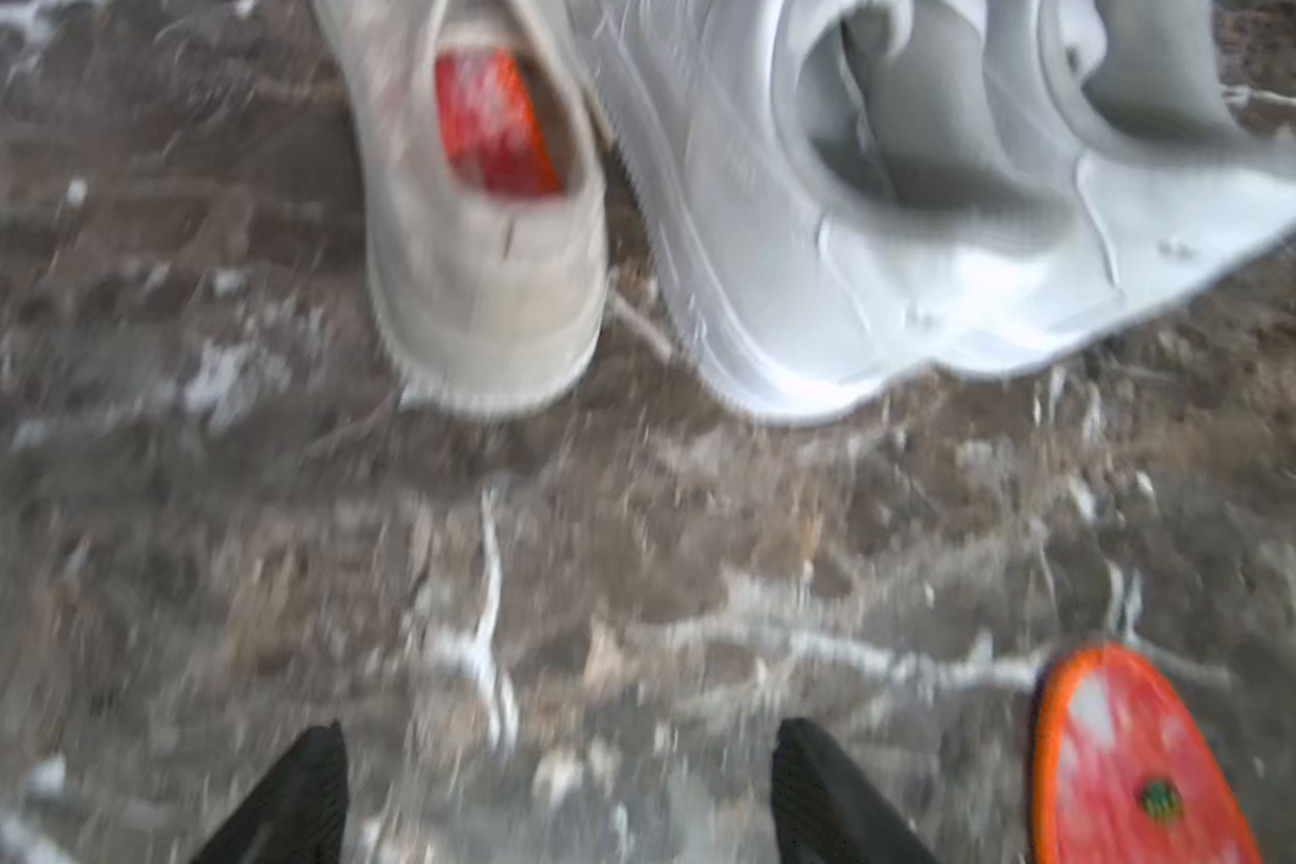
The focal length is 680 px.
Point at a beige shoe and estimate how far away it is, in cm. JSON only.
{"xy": [489, 285], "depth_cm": 17.6}
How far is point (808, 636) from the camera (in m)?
0.23
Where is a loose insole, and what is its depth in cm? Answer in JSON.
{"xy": [1145, 827], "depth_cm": 22.5}
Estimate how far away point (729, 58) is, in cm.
19.2
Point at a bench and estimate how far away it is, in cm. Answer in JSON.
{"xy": [17, 513], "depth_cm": 20.8}
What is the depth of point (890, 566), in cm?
24.5
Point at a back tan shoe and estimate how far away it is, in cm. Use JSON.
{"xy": [489, 199], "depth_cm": 16.5}
